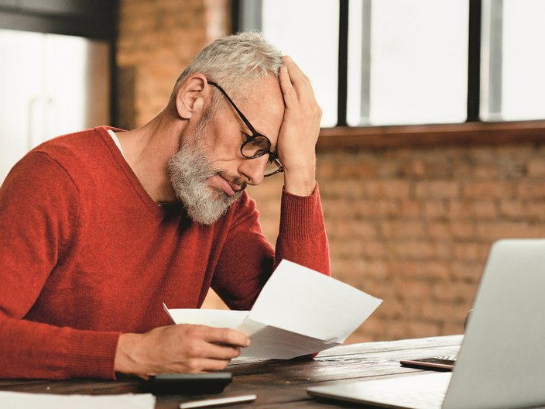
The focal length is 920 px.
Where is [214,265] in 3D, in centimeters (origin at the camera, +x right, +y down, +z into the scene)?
(-12, 13, 197)

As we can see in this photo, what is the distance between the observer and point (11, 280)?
145cm

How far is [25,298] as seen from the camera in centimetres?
147

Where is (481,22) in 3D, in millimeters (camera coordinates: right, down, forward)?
(903, -783, 4005)

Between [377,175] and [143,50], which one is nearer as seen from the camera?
[377,175]

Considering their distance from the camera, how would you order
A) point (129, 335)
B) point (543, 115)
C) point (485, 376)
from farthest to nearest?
point (543, 115)
point (129, 335)
point (485, 376)

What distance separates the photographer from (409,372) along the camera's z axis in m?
1.58

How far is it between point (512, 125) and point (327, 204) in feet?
3.46

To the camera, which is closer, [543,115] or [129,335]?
[129,335]

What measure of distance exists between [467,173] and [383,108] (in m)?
0.61

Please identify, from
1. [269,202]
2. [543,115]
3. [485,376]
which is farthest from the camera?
[269,202]

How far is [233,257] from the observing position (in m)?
2.02

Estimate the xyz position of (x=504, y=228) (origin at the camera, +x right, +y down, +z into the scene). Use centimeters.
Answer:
(97, 10, 388)

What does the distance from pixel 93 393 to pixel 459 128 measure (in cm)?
297

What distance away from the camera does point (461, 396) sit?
45.7 inches

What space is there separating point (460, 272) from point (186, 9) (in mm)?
2214

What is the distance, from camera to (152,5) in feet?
17.6

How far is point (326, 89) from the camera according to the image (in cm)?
469

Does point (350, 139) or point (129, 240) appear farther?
point (350, 139)

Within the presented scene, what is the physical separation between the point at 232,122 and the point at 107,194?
0.27 metres

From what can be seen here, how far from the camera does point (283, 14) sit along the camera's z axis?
4.92m

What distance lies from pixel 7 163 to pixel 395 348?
345 cm

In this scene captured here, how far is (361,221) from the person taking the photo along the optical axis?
4419 mm
